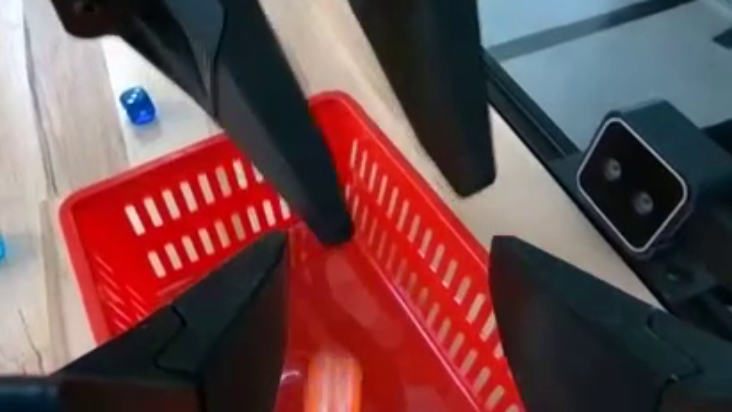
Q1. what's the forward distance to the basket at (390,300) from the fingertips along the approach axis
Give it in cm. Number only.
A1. 10.1

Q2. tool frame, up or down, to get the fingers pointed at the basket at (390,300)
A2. down

